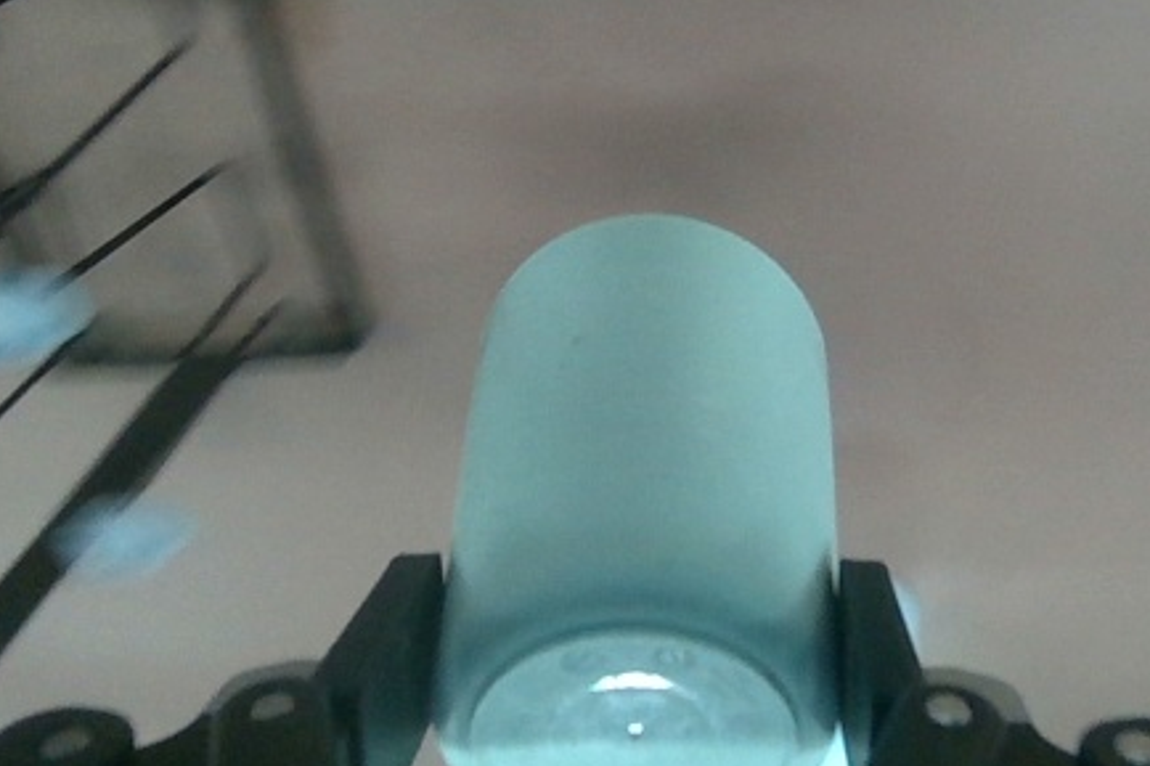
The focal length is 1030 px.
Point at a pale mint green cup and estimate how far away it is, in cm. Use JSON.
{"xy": [639, 656], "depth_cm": 13.0}
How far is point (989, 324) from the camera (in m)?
0.41
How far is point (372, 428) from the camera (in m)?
0.45
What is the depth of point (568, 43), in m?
0.36
